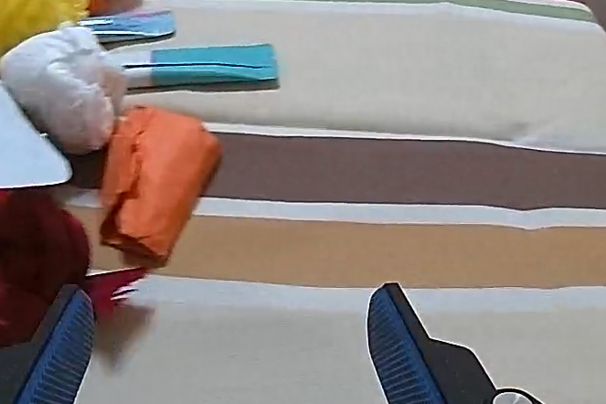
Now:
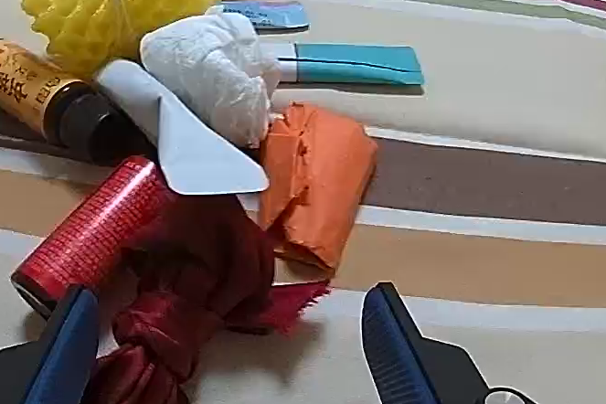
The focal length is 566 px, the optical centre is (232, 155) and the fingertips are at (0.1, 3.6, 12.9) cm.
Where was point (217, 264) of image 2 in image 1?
[32, 252]
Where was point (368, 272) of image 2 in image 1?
[203, 260]
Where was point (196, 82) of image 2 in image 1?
[39, 92]
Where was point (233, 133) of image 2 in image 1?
[74, 137]
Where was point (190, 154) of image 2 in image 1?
[3, 155]
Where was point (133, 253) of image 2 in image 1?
out of view
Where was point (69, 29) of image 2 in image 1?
out of view
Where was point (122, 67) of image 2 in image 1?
out of view
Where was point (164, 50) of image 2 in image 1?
[13, 66]
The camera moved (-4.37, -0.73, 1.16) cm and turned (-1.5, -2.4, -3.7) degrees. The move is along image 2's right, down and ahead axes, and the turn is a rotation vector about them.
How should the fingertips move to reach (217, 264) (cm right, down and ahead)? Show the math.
In image 1: (32, 252)
Lens distortion: large, but it has little effect on this depth
With the camera's turn undone = (32, 252) rotated by (1.5, 2.4, 3.7) degrees = (54, 223)
Disparity in x = 54 - 217 = -163 px
Pixels from centre = 54 - 232 = -178 px
Depth = (focal length * move right - pixels from centre * move ahead) / disparity = (566 * (-4.37) - (-178) * 1.16) / (-163) = (-2473.42 - (-206.48)) / (-163) = -2266.94 / (-163) = 13.9 cm
Right of the camera = (x - centre x) * depth / focal length = (217 - 232) * 13.9 / 566 = -0.4 cm
Down from the camera = (y - centre y) * depth / focal length = (264 - 155) * 13.9 / 566 = 2.7 cm
From the fingertips = (right, down, depth) - fingertips = (-0.4, 2.7, 13.9) - (0.1, 3.6, 12.9) = (-0.5, -0.9, 1.0) cm
Between the fingers? maybe
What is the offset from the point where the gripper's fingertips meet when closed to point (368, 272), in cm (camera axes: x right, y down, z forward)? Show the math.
In image 1: (203, 260)
Lens distortion: small
With the camera's turn undone = (203, 260) rotated by (1.5, 2.4, 3.7) degrees = (221, 243)
Disparity in x = 221 - 368 = -147 px
Pixels from centre = 221 - 232 = -11 px
Depth = (focal length * move right - pixels from centre * move ahead) / disparity = (566 * (-4.37) - (-11) * 1.16) / (-147) = (-2473.42 - (-12.76)) / (-147) = -2460.66 / (-147) = 16.7 cm
Right of the camera: about 4.2 cm
Down from the camera: about 3.6 cm
From the fingertips = (right, down, depth) - fingertips = (4.2, 3.6, 16.7) - (0.1, 3.6, 12.9) = (4.1, 0.0, 3.8) cm
Between the fingers? no
